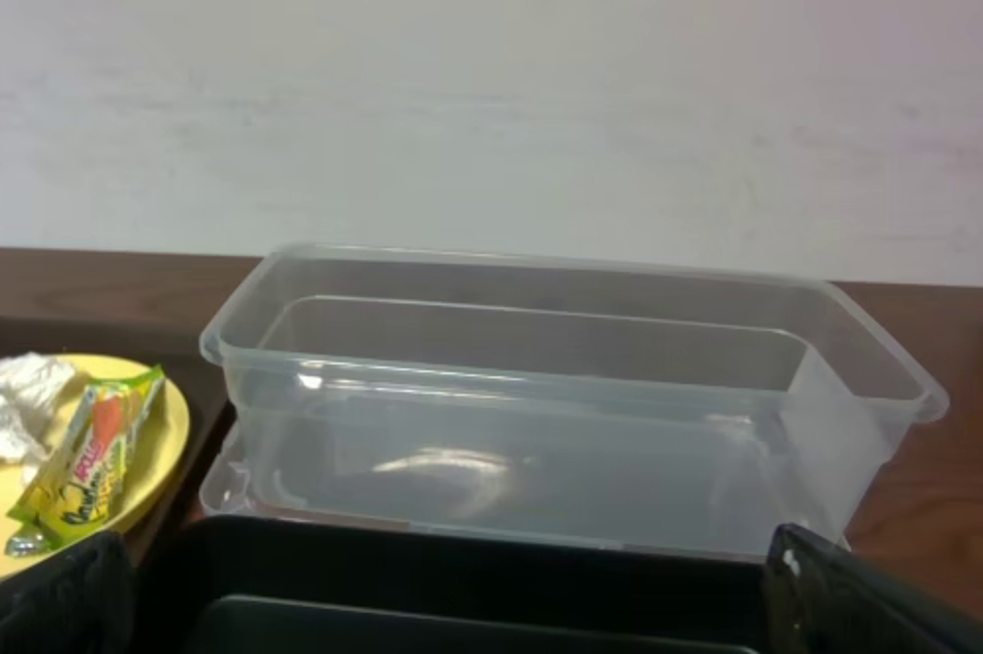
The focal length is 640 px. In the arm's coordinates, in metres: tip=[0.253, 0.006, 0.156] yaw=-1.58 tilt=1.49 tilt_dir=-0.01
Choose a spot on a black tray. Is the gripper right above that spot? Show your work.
Black tray: at (481, 631)
Going straight down, the gripper lands: below the picture
Gap right in the picture ≈ 0.021 m
Gap up in the picture ≈ 0.114 m
Picture right, in the arm's axes = (cos(yaw), sin(yaw)) = (cos(-1.58), sin(-1.58)) = (-0.009, -1.000)
Picture up, in the arm's axes = (-sin(yaw), cos(yaw)) = (1.000, -0.009)
Move = gap right · picture right + gap up · picture up = 0.021 · (-0.009, -1.000) + 0.114 · (1.000, -0.009) = (0.114, -0.022) m
New position = tip + move = (0.253, 0.006) + (0.114, -0.022) = (0.367, -0.016) m
Length of the move = √(0.114² + (-0.022)²) = 0.116 m
Lined up (within 0.02 m)? 0.116 ≥ 0.02, so no
